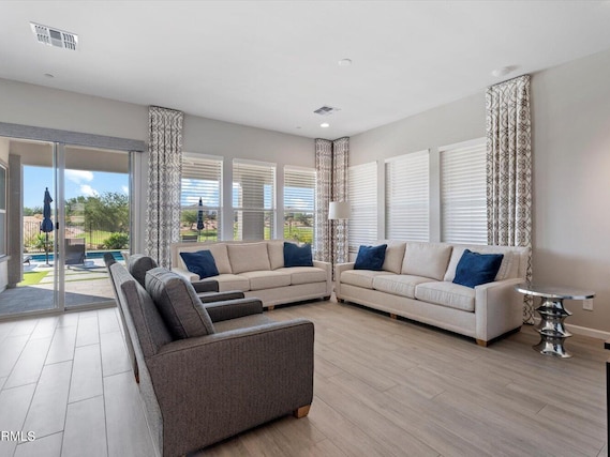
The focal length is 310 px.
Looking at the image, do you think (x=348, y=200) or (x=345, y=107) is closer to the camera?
(x=345, y=107)

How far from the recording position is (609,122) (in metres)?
3.23

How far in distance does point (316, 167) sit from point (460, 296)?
393 centimetres

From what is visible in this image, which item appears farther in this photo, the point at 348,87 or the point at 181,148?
the point at 181,148

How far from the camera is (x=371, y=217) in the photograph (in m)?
5.91

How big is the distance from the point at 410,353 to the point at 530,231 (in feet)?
7.10

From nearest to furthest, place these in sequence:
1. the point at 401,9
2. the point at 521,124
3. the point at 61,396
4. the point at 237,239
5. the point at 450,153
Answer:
the point at 61,396, the point at 401,9, the point at 521,124, the point at 450,153, the point at 237,239

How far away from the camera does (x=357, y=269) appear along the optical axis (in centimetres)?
486

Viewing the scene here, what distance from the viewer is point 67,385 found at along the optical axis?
2.27 meters

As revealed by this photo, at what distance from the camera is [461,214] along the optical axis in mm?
4549

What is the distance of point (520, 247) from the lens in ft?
11.8

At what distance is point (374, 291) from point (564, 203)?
2.34m

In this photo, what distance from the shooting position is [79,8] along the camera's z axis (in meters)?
2.50

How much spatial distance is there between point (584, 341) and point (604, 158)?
187 cm

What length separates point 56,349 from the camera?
292cm

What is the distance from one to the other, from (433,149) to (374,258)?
74.4 inches

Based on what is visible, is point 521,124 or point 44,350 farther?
point 521,124

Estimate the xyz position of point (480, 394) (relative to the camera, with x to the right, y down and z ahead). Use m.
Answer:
(1.22, 1.16, 2.22)

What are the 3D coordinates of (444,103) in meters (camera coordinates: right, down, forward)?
(2.01, -1.82, 4.59)

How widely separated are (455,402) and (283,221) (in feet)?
14.3

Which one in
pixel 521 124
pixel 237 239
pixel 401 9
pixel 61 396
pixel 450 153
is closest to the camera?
pixel 61 396

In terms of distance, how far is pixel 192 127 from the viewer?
5.01 meters

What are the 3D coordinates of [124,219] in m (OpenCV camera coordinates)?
(-2.70, -0.13, 4.66)
